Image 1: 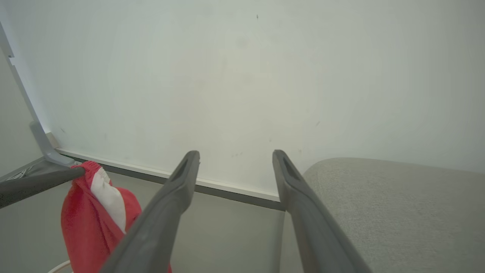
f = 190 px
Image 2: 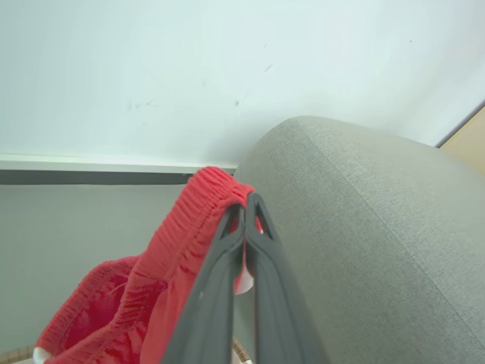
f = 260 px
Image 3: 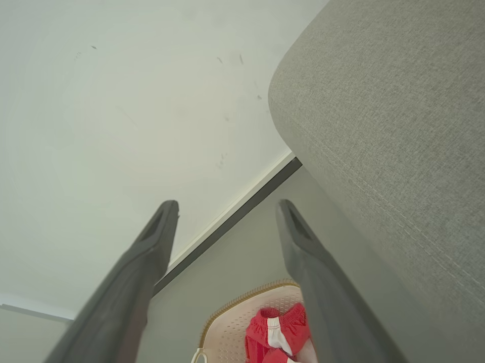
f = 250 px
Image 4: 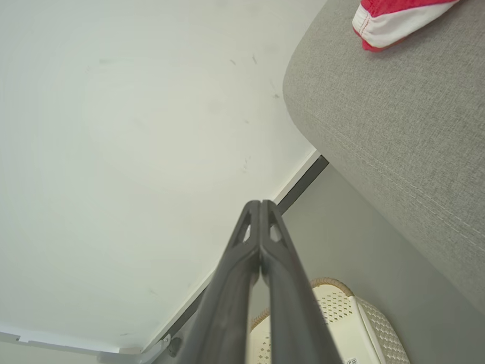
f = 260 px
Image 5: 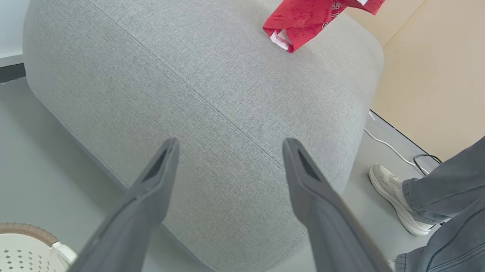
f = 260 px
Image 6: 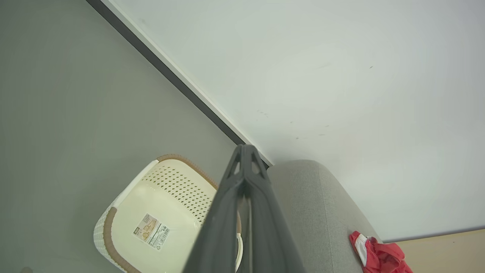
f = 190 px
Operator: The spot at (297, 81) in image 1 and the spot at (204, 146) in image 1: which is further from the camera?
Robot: The spot at (204, 146) in image 1
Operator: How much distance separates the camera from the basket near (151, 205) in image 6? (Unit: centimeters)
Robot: ~48.6 centimetres
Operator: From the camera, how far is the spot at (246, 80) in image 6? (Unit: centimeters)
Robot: ~65.3 centimetres
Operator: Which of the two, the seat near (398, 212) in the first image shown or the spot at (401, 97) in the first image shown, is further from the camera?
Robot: The spot at (401, 97) in the first image shown
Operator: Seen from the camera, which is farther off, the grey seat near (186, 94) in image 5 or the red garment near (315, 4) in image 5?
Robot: The red garment
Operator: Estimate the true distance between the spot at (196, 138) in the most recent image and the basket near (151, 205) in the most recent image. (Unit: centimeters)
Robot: ~28.9 centimetres
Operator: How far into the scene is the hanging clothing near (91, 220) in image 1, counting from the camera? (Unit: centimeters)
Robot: ~23.6 centimetres
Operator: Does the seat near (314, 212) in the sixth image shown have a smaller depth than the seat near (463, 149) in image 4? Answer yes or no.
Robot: No
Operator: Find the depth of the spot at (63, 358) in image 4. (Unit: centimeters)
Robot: ~93.9 centimetres
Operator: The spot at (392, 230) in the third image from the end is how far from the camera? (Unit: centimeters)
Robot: ~51.4 centimetres
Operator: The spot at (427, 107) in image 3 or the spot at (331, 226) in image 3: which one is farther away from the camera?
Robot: The spot at (331, 226) in image 3
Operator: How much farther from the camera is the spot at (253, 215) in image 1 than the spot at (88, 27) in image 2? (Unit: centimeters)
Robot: 30.4 centimetres
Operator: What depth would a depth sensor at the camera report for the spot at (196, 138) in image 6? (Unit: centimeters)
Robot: ~69.9 centimetres
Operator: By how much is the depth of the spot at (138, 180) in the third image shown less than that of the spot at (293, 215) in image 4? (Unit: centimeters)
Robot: 11.1 centimetres
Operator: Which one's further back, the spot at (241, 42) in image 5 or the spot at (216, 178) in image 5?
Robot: The spot at (241, 42) in image 5
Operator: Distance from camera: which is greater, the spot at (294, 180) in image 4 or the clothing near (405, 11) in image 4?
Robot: The spot at (294, 180) in image 4
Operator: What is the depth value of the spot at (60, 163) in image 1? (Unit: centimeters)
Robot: ~80.7 centimetres
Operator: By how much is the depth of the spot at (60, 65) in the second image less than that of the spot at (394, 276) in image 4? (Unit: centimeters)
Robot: 9.2 centimetres
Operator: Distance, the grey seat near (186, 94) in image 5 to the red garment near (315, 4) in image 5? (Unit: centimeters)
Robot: ~23.5 centimetres
